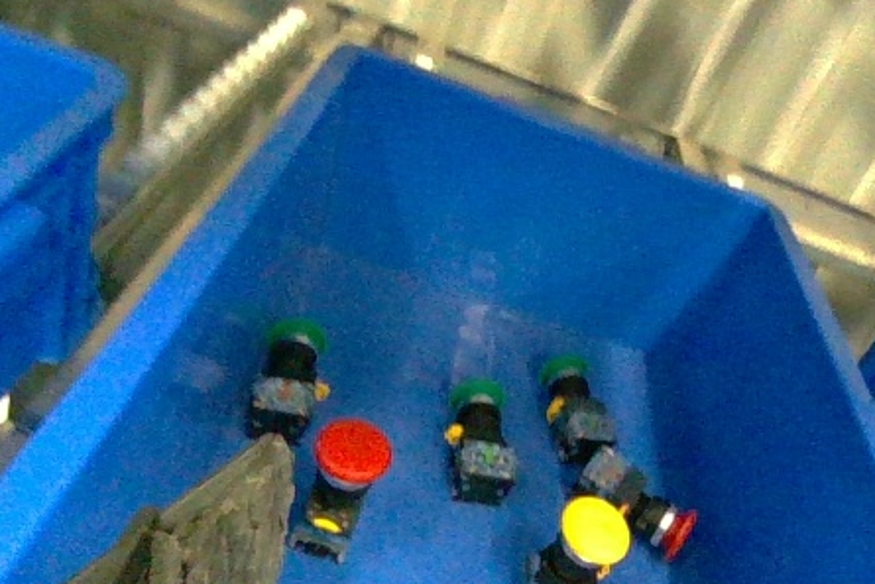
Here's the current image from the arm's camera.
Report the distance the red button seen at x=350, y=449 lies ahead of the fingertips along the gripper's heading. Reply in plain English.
Depth-wise, along the approach, the red button seen at x=350, y=449 lies in front of the fingers by 0.240 meters.
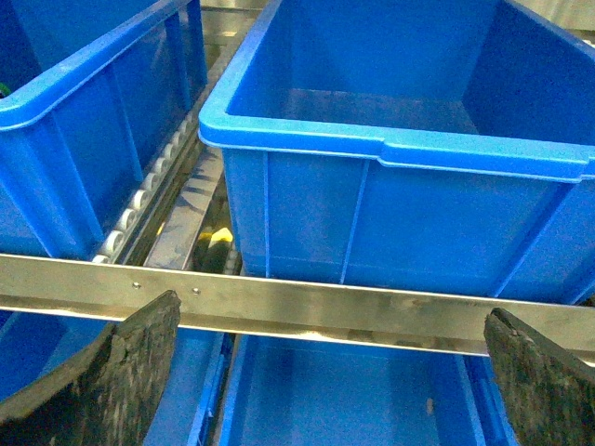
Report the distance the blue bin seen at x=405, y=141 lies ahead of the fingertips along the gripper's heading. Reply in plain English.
Depth-wise, along the approach, the blue bin seen at x=405, y=141 lies in front of the fingers by 0.133 meters.
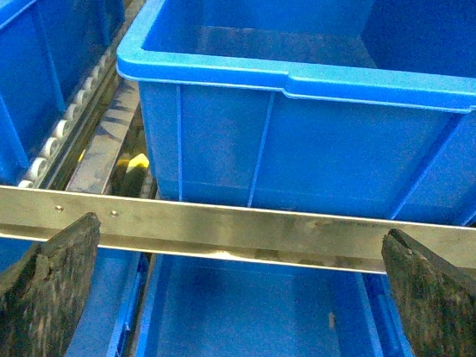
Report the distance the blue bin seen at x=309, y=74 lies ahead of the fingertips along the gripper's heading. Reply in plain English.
Depth-wise, along the approach, the blue bin seen at x=309, y=74 lies in front of the fingers by 0.130 meters.
